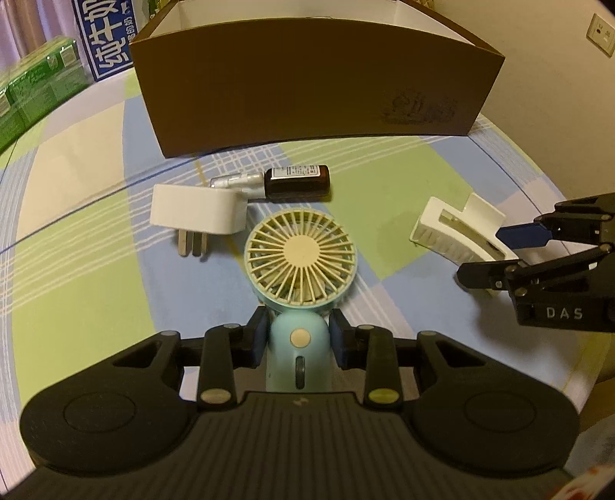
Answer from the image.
> Quick one: depth of the white plug adapter @ (x=198, y=212) in cm? Return JSON.
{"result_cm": 15.8}
> Quick one: depth of the large brown cardboard box @ (x=315, y=100) in cm? Return JSON.
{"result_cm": 22.3}
> Quick one: depth of the small teal handheld fan @ (x=300, y=265) in cm? Return JSON.
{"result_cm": 14.7}
> Quick one: depth of the dark brown spray bottle @ (x=292, y=183) in cm? Return JSON.
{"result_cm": 20.4}
> Quick one: depth of the spot at (x=203, y=289) in cm? Return JSON.
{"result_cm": 17.9}
> Quick one: depth of the spot at (x=213, y=275) in cm? Return JSON.
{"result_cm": 18.5}
> Next, the distance between the dark brown spray bottle @ (x=292, y=183) and the white plug adapter @ (x=198, y=212). [cm] Return JSON.
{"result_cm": 7.5}
